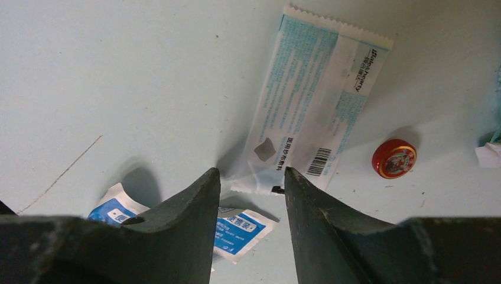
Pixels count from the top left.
Would you need to slide right to line up with the white pouch @ (329,55)? Write 1 for yes and 0 for no. 1
How far does the white pouch @ (329,55) lie from the point of view of this shot (centimeters)? Round it. Tell me briefly. Maybe 13cm.
